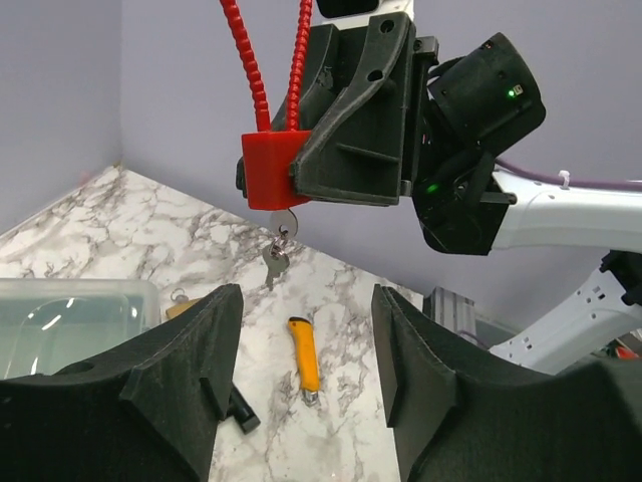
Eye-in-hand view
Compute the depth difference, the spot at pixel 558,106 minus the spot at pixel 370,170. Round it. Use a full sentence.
The spot at pixel 558,106 is more remote from the camera than the spot at pixel 370,170 by 39 centimeters.

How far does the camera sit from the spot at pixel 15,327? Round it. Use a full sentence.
In this image, the depth of the spot at pixel 15,327 is roughly 31 centimeters.

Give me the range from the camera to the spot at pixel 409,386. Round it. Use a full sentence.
The camera is separated from the spot at pixel 409,386 by 9 centimeters.

